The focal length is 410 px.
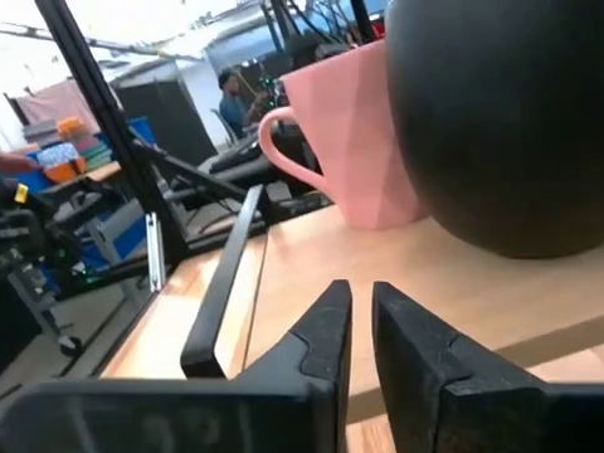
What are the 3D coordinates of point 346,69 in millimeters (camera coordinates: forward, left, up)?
(216, -24, 83)

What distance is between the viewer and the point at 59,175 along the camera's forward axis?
96.87 inches

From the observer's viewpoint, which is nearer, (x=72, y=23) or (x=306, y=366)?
(x=306, y=366)

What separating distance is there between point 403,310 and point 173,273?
2.555 feet

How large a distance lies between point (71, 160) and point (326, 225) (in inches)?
100.99

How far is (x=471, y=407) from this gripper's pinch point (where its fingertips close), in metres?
0.058

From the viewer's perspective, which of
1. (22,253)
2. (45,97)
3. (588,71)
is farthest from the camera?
(45,97)

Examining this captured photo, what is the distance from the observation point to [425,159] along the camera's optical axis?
161 mm

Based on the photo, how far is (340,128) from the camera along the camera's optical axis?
0.778 ft

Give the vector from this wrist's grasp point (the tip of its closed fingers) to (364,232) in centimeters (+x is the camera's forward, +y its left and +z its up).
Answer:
(16.7, -2.5, 1.5)

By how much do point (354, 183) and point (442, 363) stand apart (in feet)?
0.647

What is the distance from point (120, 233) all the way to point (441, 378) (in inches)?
116.32

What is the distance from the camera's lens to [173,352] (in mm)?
522

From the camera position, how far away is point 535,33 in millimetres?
121

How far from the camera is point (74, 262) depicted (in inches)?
34.79

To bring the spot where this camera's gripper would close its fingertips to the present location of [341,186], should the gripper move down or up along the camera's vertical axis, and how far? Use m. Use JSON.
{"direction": "up", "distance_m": 0.044}

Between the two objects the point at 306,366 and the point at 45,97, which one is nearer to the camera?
the point at 306,366

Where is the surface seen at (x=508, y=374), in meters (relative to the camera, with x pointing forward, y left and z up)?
(0.059, -0.031, -0.022)

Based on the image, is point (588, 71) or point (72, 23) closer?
point (588, 71)

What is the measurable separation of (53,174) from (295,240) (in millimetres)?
2596

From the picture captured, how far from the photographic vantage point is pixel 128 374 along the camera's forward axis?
0.517m

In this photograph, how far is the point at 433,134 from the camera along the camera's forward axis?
0.152m

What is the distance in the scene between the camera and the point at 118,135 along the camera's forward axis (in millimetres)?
750

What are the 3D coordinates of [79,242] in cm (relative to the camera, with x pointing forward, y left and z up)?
(89.5, 47.1, -3.4)

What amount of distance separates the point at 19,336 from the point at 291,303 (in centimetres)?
360.2

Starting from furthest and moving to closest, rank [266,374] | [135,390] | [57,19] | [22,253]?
[22,253] → [57,19] → [266,374] → [135,390]

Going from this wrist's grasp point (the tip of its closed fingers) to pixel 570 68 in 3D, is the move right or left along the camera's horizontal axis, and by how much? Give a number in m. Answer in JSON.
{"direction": "right", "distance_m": 0.064}
